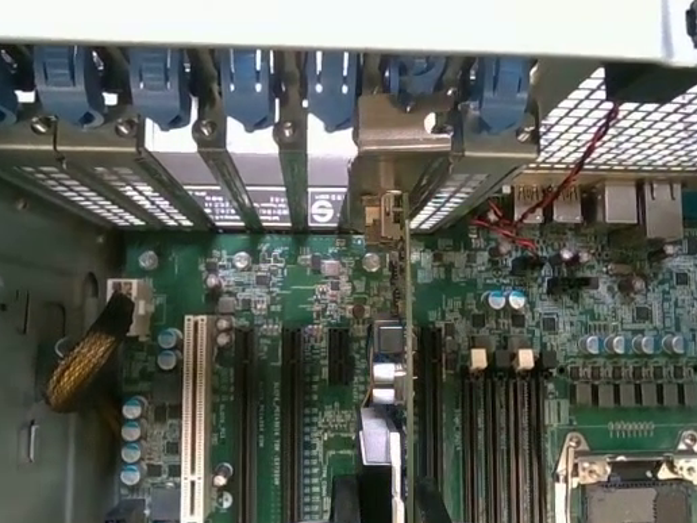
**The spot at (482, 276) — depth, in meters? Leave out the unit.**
0.248

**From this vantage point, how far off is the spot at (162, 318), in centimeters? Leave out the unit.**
23.6

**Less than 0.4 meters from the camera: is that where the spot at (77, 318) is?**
Yes

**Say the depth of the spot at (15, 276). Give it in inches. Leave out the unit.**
6.4

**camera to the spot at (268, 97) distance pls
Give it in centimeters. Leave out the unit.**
12.5

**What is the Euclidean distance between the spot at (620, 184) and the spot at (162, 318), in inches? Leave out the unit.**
8.2

